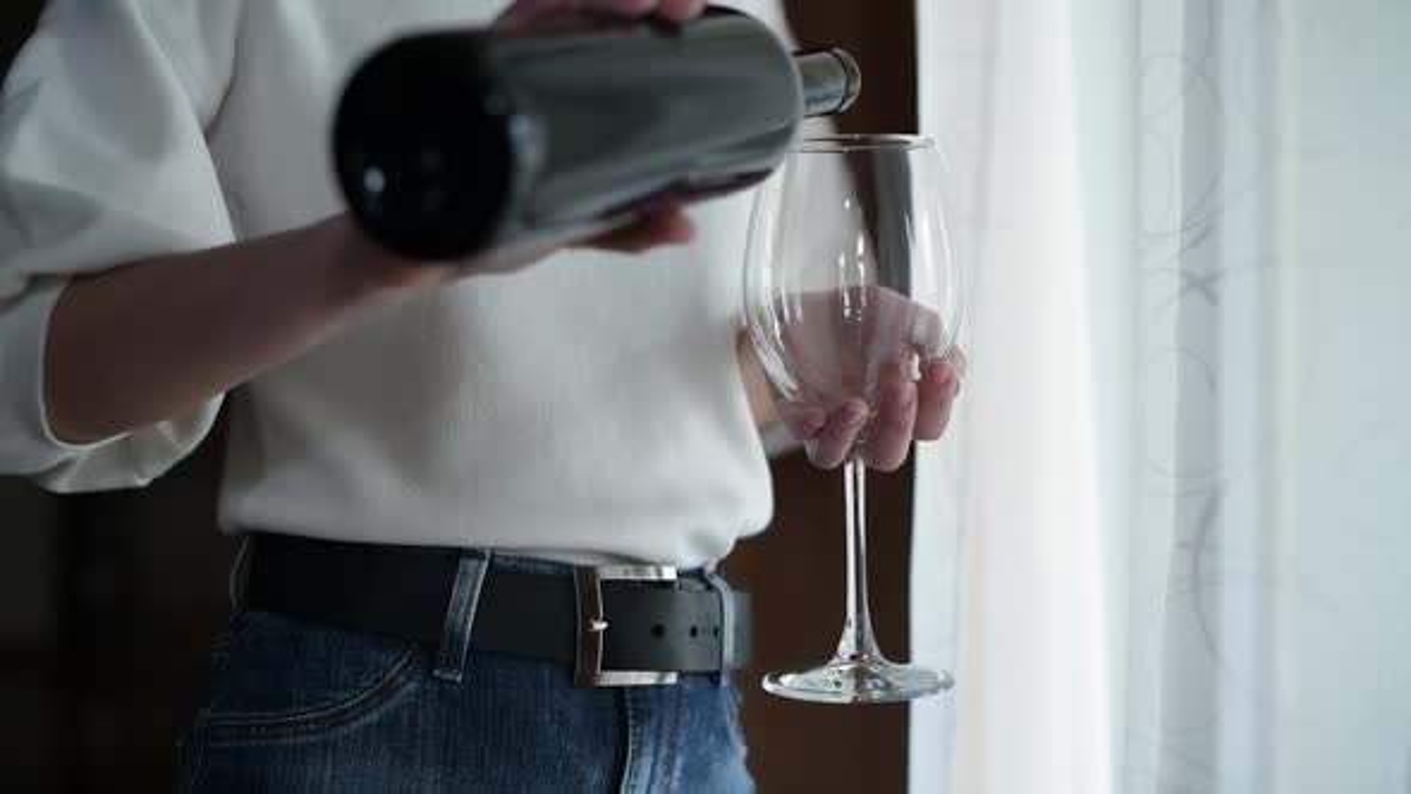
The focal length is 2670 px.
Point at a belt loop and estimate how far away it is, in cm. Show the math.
Pixel: (460, 615)
Edges: (446, 680), (477, 551)
Size in the image = sqrt((477 - 446)**2 + (680 - 551)**2) = 133 px
Real size ~ 5.9 cm
Distance from the camera = focal length * real size / size in the image = 2670 * 5.9 / 133 = 118.4 cm
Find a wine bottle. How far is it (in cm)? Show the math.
Pixel: (567, 125)
Edges: (338, 168), (859, 77)
Size in the image = sqrt((859 - 338)**2 + (168 - 77)**2) = 529 px
Real size ~ 16.9 cm
Distance from the camera = focal length * real size / size in the image = 2670 * 16.9 / 529 = 85.3 cm
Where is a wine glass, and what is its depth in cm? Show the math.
Pixel: (850, 336)
Edges: (850, 139), (854, 699)
Size in the image = sqrt((854 - 850)**2 + (699 - 139)**2) = 560 px
Real size ~ 23.5 cm
Distance from the camera = focal length * real size / size in the image = 2670 * 23.5 / 560 = 112.0 cm
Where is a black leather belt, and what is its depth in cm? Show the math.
Pixel: (510, 606)
Edges: (252, 572), (744, 639)
Size in the image = sqrt((744 - 252)**2 + (639 - 572)**2) = 497 px
Real size ~ 22.4 cm
Distance from the camera = focal length * real size / size in the image = 2670 * 22.4 / 497 = 120.3 cm
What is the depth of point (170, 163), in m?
1.140
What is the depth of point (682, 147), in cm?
89.6
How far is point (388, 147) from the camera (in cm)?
84.5
